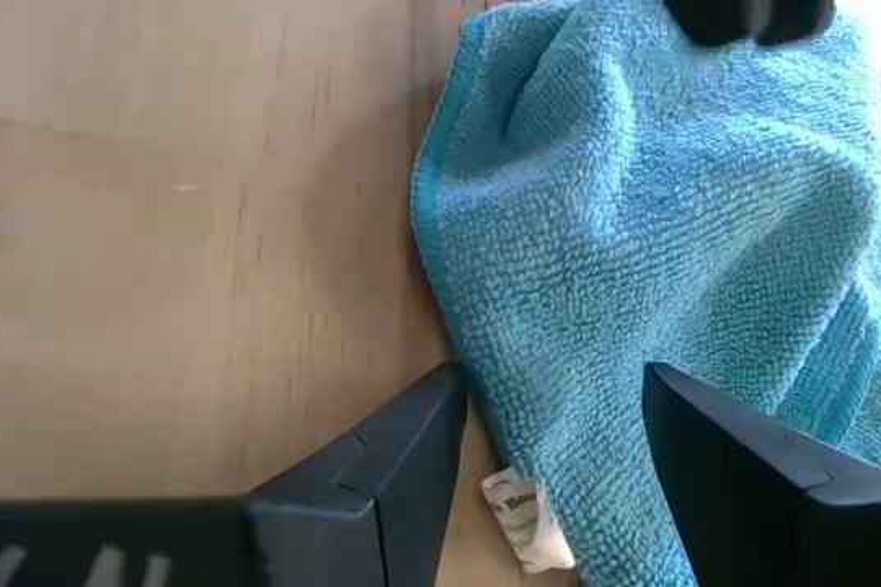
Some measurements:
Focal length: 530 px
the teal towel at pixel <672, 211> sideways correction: Right by 2.6 cm.
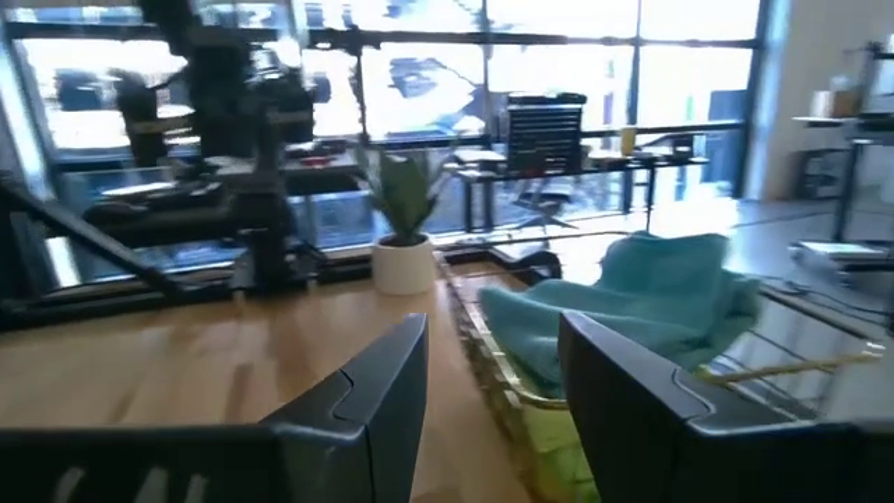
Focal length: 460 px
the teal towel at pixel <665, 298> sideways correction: Right by 16.1 cm.
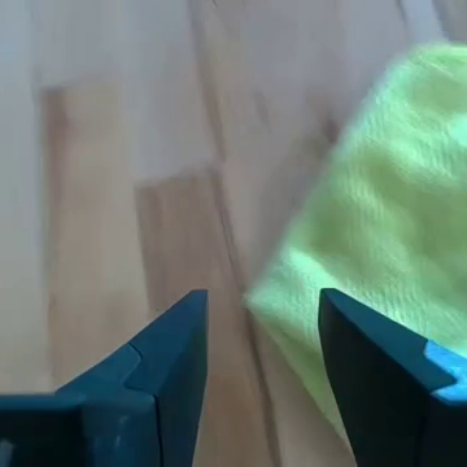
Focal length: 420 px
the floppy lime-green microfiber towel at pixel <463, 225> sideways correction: Right by 6.9 cm.
